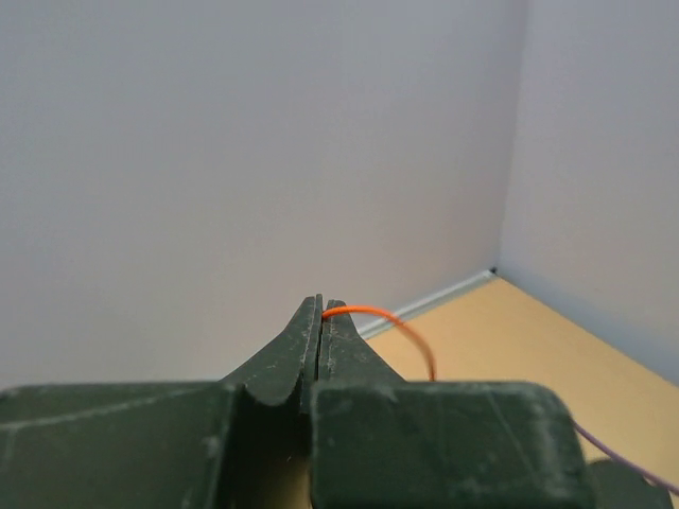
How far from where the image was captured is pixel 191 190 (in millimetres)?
619

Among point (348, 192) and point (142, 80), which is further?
point (348, 192)

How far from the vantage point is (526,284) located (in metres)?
1.01

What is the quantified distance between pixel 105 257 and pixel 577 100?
83.8 cm

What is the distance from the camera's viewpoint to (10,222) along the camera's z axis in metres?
0.53

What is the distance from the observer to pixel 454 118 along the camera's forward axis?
0.79m

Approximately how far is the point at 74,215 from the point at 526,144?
2.751 feet

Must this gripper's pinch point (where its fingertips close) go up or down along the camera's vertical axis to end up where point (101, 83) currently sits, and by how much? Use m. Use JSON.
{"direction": "up", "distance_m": 0.234}

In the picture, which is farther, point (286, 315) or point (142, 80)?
point (286, 315)

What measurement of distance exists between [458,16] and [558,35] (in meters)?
0.19

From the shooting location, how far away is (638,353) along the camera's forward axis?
2.644 ft

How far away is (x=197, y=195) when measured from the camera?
0.63 metres

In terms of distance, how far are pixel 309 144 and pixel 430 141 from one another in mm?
253

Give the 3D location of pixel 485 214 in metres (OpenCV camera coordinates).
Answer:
(0.334, -0.107, 0.969)

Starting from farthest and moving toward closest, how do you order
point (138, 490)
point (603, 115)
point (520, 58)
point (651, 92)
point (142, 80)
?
point (520, 58)
point (603, 115)
point (651, 92)
point (142, 80)
point (138, 490)

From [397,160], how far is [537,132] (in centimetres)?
31.4

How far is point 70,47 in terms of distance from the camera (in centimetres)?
47.7

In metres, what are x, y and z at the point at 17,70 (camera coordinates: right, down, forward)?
(-0.367, -0.214, 0.464)

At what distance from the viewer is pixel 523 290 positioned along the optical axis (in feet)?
3.37

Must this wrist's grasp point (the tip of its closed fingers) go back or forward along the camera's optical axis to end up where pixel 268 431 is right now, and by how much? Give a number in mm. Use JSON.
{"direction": "back", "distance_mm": 100}

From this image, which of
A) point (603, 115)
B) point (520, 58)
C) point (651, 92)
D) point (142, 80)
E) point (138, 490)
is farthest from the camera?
point (520, 58)

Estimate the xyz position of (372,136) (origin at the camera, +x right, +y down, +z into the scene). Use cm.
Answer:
(5.3, -21.7, 72.5)

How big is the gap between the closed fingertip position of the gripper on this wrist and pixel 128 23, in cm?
52.0

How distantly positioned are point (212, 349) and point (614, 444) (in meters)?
0.70

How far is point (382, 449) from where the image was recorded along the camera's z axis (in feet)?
0.10

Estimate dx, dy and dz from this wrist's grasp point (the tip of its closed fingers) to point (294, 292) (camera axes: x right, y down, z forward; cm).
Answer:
(-8.7, 4.5, 65.5)

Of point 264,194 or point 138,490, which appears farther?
point 264,194
